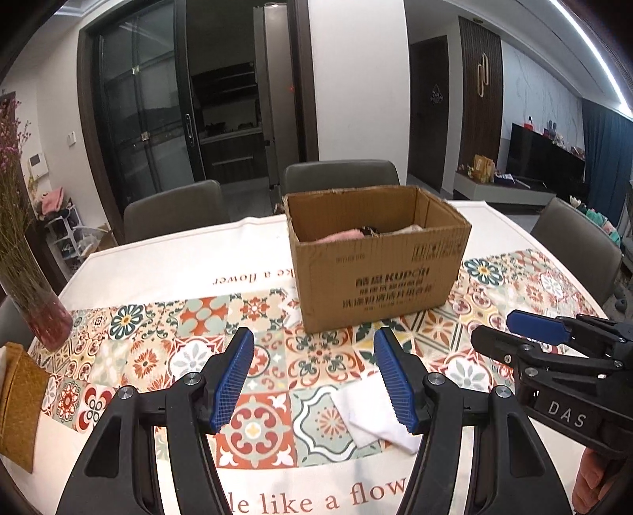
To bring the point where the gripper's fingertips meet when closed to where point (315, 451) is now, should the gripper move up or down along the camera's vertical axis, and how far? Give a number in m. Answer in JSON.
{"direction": "down", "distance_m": 0.161}

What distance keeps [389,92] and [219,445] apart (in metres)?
1.64

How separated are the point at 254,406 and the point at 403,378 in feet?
0.79

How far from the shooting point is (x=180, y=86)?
97.2cm

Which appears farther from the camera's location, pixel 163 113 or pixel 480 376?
pixel 163 113

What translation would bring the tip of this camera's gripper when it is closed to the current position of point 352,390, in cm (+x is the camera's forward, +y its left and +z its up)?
(13.0, -4.6, -10.8)

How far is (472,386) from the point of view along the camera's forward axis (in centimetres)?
24.3

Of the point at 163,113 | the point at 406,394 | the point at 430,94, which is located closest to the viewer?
the point at 406,394

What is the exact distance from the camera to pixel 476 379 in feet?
0.81

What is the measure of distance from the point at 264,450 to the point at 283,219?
21.36 inches

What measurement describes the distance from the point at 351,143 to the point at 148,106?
1.33 m

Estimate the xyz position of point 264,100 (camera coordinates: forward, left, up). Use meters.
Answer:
(1.277, 0.322, 1.093)

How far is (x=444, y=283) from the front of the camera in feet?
1.04

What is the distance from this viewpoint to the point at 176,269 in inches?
19.19

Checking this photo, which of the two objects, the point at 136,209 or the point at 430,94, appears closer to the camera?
the point at 136,209

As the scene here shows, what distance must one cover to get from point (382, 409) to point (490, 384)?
16.1cm

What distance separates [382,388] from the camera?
0.26 m

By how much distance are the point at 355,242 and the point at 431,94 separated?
3365mm

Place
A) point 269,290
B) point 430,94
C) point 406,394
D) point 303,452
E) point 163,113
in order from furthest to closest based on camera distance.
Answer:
point 430,94 → point 163,113 → point 269,290 → point 303,452 → point 406,394

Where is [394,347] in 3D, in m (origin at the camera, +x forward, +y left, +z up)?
(0.097, -0.035, -0.033)

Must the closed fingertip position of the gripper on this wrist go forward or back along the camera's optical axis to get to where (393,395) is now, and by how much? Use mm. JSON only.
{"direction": "back", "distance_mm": 47}

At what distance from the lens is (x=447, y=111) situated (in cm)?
209.1

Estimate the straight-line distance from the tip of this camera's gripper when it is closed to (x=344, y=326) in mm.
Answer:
217

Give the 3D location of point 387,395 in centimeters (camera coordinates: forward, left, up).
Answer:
(25.0, -8.6, -14.8)

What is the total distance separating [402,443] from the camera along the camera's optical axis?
198 mm

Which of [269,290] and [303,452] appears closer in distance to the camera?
[303,452]

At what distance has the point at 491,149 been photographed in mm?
2043
